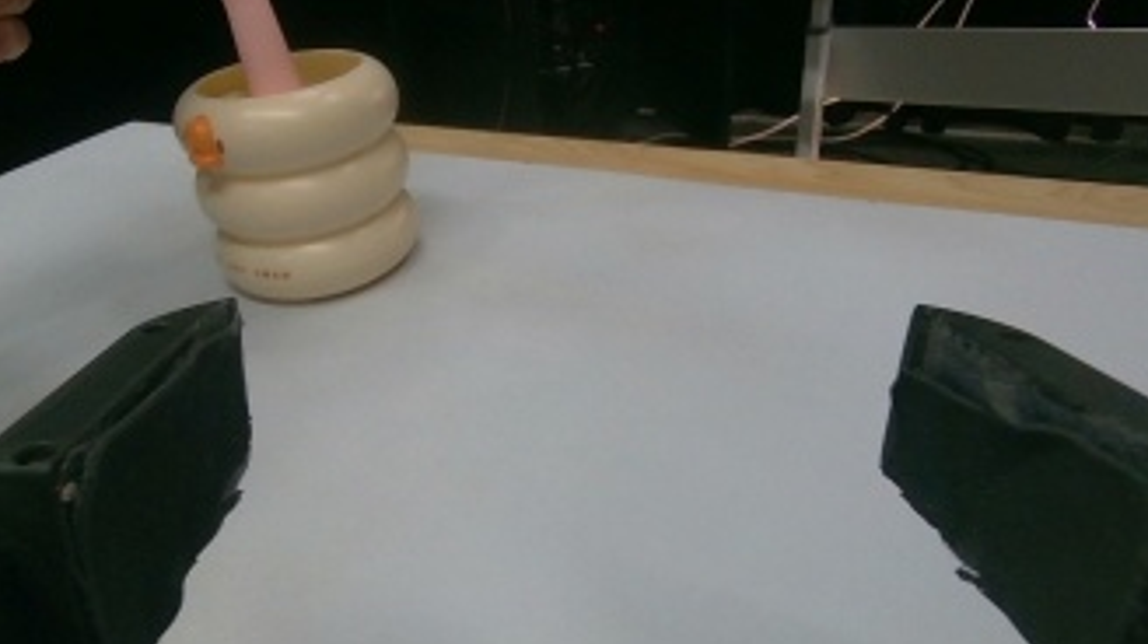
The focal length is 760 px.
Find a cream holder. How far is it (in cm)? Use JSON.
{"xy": [295, 152], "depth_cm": 32.1}
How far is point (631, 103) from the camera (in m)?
2.122
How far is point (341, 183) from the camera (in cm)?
33.6
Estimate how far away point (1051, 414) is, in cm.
6.8
